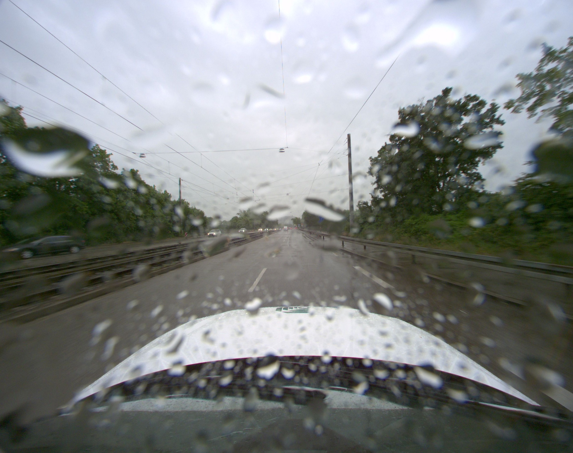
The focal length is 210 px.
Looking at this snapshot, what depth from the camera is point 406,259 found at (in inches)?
341

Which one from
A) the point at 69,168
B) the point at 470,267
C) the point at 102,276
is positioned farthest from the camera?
the point at 69,168

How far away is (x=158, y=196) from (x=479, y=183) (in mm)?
43175

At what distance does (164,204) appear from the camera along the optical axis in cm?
3922

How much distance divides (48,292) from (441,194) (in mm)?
17452

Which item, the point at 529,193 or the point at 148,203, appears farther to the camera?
the point at 148,203

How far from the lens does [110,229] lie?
27.1 meters

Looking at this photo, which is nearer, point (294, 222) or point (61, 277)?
point (61, 277)

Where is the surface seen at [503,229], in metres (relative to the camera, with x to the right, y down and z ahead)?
(8.49, 0.16, 8.54)

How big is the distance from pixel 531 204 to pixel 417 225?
565 cm

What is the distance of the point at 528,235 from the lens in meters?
7.44

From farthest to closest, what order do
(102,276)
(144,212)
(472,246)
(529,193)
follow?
1. (144,212)
2. (472,246)
3. (529,193)
4. (102,276)

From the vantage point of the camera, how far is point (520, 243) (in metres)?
7.49

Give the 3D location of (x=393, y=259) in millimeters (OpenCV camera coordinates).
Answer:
(4213, 1385, 8766)

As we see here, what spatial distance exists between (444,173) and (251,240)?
17.7 m

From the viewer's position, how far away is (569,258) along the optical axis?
6.17m

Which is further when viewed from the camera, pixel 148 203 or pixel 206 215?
pixel 206 215

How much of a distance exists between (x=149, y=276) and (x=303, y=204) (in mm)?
22388

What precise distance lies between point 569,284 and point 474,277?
71.0 inches

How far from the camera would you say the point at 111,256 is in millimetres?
11848

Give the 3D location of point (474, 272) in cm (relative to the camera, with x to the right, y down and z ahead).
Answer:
(518, 131, 602)

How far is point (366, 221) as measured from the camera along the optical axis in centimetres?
2260

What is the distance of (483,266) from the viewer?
16.7ft
